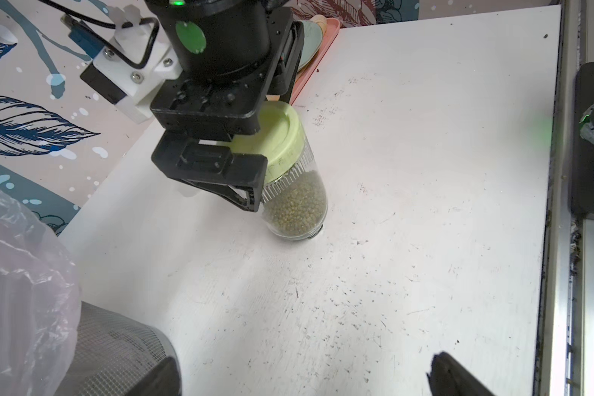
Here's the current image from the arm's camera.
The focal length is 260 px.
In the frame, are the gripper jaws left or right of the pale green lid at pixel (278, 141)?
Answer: right
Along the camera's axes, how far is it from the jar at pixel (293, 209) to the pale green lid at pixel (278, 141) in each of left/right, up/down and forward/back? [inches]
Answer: 0.5 to the left / 2.0 up / 1.5 back
